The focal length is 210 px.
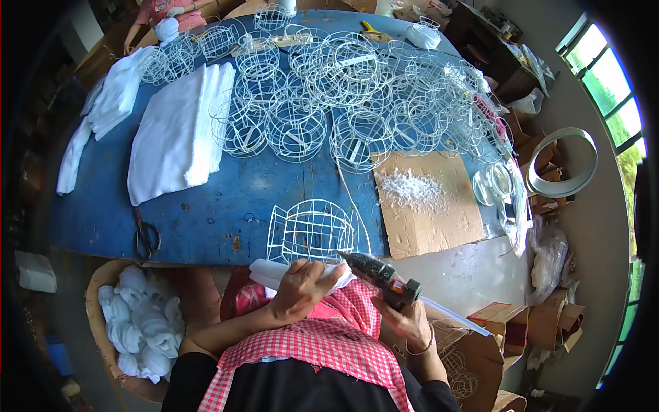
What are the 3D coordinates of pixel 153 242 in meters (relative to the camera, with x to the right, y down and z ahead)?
(-0.440, 0.084, 0.395)

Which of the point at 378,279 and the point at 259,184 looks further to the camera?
the point at 259,184

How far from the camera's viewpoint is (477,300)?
43.29 inches

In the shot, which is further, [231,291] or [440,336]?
[440,336]

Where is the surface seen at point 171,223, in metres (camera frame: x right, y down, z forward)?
(-0.389, 0.034, 0.422)

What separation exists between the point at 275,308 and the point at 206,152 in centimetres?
39.0

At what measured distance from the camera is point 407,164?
51.2 centimetres

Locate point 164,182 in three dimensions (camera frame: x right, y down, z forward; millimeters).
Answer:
(-382, -64, 387)

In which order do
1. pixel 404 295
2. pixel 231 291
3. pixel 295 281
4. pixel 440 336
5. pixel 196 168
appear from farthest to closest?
pixel 440 336 → pixel 231 291 → pixel 196 168 → pixel 295 281 → pixel 404 295

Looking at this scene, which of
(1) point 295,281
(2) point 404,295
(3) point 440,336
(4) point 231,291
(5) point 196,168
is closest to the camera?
(2) point 404,295

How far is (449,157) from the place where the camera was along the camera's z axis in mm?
539

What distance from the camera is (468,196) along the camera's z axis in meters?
0.509

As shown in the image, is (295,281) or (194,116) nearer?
(295,281)

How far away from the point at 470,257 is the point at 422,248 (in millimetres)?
1042

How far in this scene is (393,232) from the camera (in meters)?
0.463

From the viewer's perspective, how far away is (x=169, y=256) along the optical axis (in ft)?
1.329

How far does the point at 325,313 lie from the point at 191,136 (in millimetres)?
517

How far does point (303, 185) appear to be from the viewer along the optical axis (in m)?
0.481

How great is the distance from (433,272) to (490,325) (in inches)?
20.39

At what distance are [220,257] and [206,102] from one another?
398 mm

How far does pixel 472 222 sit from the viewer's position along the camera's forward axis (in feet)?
1.604

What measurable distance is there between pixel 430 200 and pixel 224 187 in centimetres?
51.1

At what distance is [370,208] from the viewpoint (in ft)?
1.574
